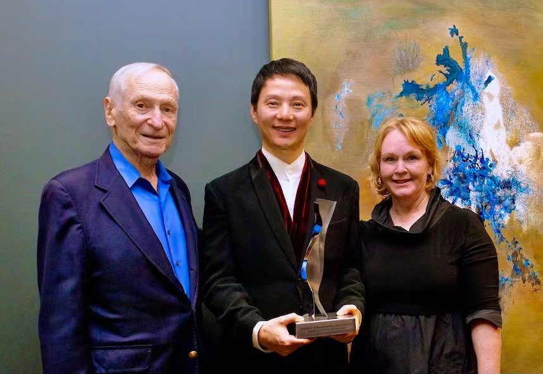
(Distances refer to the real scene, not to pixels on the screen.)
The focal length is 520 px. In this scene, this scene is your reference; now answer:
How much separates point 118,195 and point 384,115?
48.5 inches

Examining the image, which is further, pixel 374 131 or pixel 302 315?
pixel 374 131

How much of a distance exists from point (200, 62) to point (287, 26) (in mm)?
383

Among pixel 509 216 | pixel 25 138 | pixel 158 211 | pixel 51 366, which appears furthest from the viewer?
pixel 509 216

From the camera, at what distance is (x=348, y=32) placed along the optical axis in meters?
2.20

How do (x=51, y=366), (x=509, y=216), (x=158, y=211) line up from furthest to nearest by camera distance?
(x=509, y=216)
(x=158, y=211)
(x=51, y=366)

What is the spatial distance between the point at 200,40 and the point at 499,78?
1.34 metres

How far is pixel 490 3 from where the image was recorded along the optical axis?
235cm

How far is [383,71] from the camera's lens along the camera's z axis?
2.24 m

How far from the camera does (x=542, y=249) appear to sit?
92.4 inches

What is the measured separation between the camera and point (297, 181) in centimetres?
175

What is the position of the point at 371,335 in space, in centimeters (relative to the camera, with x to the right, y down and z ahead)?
(33, 49, 172)

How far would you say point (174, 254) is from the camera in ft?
5.28

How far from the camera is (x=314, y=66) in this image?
2.16 m

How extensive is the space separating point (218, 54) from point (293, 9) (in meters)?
0.36

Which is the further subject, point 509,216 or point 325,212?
point 509,216

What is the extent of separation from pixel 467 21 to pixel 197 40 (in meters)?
1.20

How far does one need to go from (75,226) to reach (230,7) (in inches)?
46.1

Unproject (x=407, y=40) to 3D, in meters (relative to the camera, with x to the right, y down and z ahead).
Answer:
(0.60, -0.64, 2.26)

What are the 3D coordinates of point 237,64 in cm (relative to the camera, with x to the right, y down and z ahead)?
(-14, -50, 214)

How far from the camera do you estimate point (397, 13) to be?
2256 millimetres

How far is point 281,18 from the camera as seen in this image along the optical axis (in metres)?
2.12

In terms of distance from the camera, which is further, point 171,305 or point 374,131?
point 374,131
